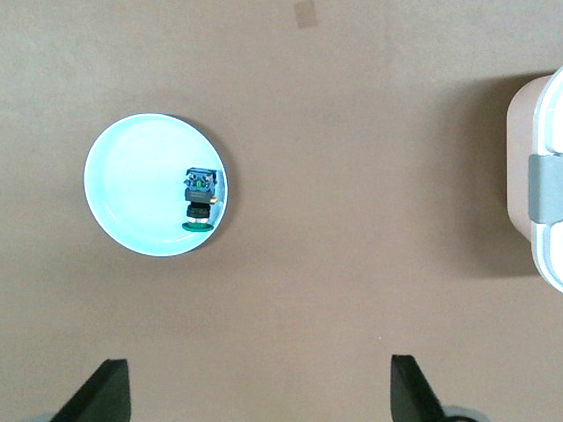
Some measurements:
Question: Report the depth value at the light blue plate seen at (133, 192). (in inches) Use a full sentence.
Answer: From the viewpoint of this photo, the light blue plate seen at (133, 192) is 23.2 inches away.

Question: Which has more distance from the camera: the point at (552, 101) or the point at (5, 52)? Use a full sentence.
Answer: Of the point at (5, 52) and the point at (552, 101), the camera is farther from the point at (5, 52).

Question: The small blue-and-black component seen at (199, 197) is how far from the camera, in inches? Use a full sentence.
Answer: The estimated depth of the small blue-and-black component seen at (199, 197) from the camera is 21.7 inches.

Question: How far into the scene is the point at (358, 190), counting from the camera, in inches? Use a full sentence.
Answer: From the look of it, the point at (358, 190) is 22.2 inches from the camera.

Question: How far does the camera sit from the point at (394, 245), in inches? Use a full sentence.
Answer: Measured from the camera, the point at (394, 245) is 22.8 inches away.

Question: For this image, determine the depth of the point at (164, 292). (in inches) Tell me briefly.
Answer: The depth of the point at (164, 292) is 24.6 inches.

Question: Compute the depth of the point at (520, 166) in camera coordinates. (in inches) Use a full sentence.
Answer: In this image, the depth of the point at (520, 166) is roughly 17.9 inches.

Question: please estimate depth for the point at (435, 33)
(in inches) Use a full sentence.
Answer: The distance from the camera to the point at (435, 33) is 20.0 inches.

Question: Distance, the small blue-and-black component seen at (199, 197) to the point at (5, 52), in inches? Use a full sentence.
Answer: The 3D distance between the small blue-and-black component seen at (199, 197) and the point at (5, 52) comes to 12.2 inches.

